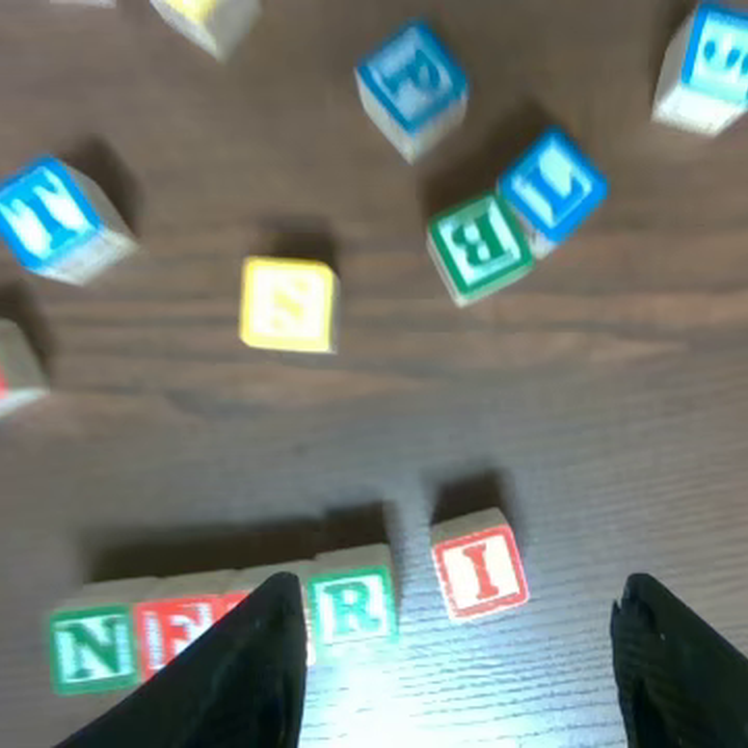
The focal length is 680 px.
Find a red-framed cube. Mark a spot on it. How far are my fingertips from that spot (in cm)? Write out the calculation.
Where the fingertips would meet: pixel (446, 613), depth ~ 9.5 cm
Red-framed cube: pixel (474, 547), depth ~ 24.3 cm
Forward = object depth - fingertip depth = 24.3 - 9.5 = 14.8 cm
Right of the fingertips ~ 0.9 cm
Down from the fingertips ~ 2.8 cm
Distance = sqrt(forward**2 + right**2 + down**2) = sqrt(14.8**2 + 0.9**2 + 2.8**2) = 15.1 cm
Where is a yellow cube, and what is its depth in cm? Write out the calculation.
Location: (289, 294)
Opposite edges: (244, 303), (333, 307)
Size in the image = sqrt((333 - 244)**2 + (307 - 303)**2) = 89 px
True size ~ 3.1 cm
Distance = focal length * true size / size in the image = 680 * 3.1 / 89 = 23.7 cm
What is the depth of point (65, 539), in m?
0.263
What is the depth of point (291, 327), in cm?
23.9
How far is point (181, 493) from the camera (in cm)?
26.6
